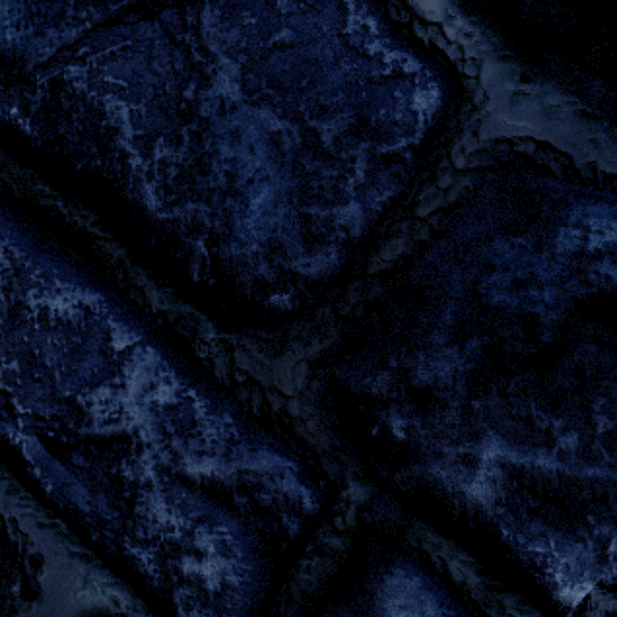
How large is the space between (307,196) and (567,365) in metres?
0.50

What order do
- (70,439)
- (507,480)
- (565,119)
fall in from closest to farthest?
(507,480)
(565,119)
(70,439)

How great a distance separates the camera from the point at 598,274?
986 millimetres

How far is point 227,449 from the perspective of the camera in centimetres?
105

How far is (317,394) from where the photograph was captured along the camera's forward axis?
1033mm

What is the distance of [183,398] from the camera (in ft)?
3.52

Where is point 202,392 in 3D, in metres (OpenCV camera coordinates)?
(-0.19, 0.15, 1.07)

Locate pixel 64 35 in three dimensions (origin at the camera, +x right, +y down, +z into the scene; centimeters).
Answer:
(-46, -51, 123)

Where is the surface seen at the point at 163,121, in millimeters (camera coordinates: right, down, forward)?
(-265, -330, 1161)

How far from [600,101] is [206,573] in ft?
3.26

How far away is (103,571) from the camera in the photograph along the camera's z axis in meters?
1.05

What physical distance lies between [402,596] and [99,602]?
537 millimetres

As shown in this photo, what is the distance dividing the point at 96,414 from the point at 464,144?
0.78 metres

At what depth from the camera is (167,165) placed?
1147 mm

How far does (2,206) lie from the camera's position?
120cm

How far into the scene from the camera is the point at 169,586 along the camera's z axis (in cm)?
103

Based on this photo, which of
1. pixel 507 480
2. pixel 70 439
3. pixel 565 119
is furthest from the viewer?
pixel 70 439

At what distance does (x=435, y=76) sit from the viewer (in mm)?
1081

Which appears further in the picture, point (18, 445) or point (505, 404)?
point (18, 445)

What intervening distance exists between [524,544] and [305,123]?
0.78 metres

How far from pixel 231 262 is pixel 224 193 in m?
0.13

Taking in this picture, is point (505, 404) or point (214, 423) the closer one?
point (505, 404)
